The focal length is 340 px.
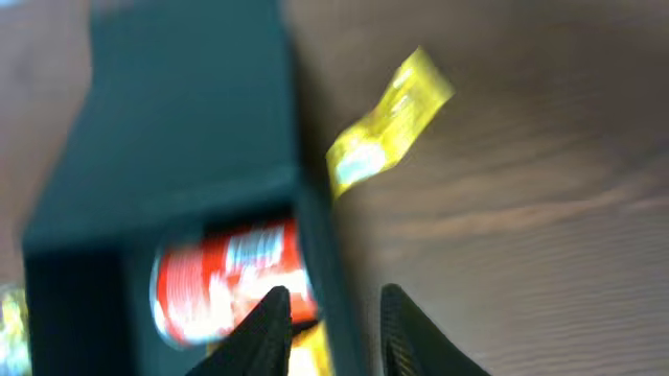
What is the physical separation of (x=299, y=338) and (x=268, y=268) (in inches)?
2.49

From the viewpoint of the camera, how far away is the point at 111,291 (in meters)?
0.277

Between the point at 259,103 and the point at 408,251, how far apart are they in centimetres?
15.4

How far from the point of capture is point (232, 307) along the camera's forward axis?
20.7cm

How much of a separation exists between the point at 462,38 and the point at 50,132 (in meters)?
0.393

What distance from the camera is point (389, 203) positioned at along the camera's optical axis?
0.265 m

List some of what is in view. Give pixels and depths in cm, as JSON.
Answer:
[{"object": "yellow sachet", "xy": [392, 120], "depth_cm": 24.5}]

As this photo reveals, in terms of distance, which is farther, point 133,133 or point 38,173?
point 38,173

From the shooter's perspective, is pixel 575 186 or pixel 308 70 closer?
pixel 575 186

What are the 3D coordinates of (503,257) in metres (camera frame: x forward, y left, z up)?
(0.246, -0.125, -0.052)

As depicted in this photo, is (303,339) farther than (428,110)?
No

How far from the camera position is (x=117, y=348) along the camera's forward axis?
10.68 inches

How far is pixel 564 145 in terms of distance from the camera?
9.77 inches

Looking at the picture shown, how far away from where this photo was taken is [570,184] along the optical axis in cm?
24.4

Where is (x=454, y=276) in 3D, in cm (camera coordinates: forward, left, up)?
(25.0, -9.1, -6.6)

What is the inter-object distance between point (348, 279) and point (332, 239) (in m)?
0.033

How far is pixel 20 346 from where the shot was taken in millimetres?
283

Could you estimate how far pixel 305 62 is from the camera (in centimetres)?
29.4
